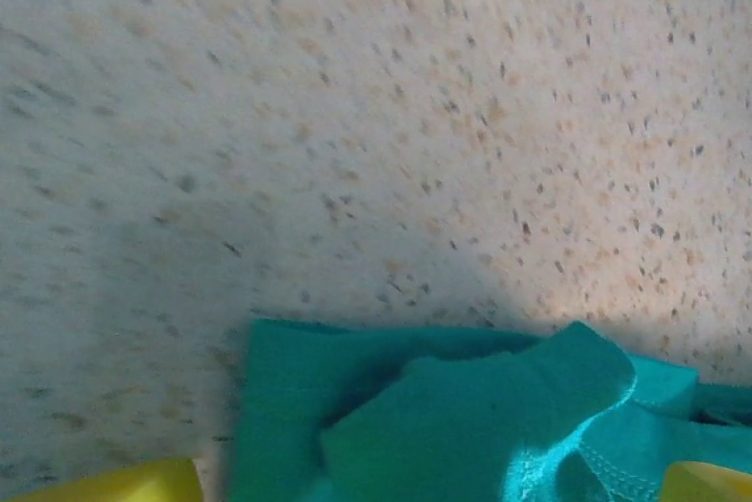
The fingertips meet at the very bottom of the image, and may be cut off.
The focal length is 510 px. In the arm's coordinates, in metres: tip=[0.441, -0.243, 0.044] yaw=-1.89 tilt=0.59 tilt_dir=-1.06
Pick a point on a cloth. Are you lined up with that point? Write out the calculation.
Cloth: pixel (431, 471)
Where the gripper would land: (428, 486)
Error right in the picture ≈ -0.002 m
Error up in the picture ≈ 0.005 m
Picture right, in the arm's axes = (cos(yaw), sin(yaw)) = (cos(-1.89), sin(-1.89)) = (-0.314, -0.949)
Picture up, in the arm's axes = (-sin(yaw), cos(yaw)) = (0.949, -0.314)
Move = error right × picture right + error up × picture up = -0.002 × (-0.314, -0.949) + 0.005 × (0.949, -0.314) = (0.005, 0.000) m
Target = tip + move = (0.441, -0.243) + (0.005, 0.000) = (0.446, -0.243) m
Length of the move = √(0.005² + 0.000²) = 0.005 m
Lined up (within 0.02 m)? 0.005 < 0.02, so yes
